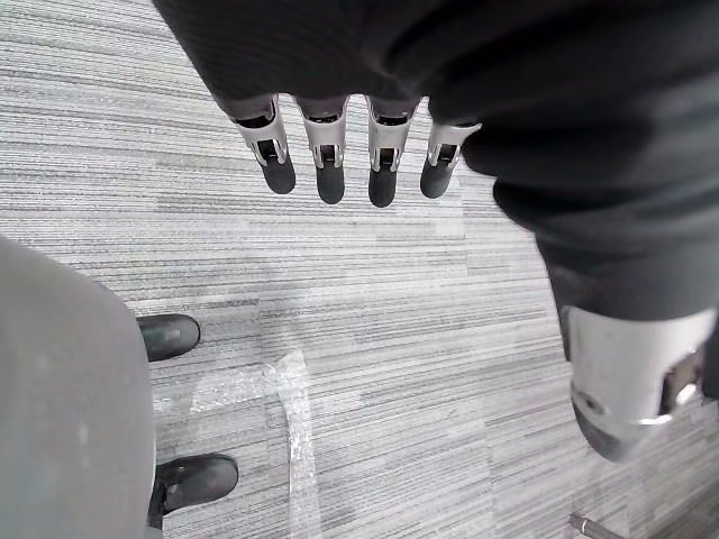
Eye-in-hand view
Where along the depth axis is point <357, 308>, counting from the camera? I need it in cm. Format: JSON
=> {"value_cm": 67.2}
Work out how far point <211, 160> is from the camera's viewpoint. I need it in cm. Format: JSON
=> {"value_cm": 58.7}
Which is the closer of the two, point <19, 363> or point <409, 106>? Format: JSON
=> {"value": "point <409, 106>"}
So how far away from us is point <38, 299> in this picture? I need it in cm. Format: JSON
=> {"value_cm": 17.8}
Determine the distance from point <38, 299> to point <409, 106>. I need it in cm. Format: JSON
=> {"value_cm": 21.0}
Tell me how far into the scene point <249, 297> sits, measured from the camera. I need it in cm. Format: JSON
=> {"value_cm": 59.5}
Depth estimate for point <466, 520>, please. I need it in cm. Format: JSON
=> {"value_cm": 71.2}
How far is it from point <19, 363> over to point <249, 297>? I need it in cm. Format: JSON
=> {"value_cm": 44.1}
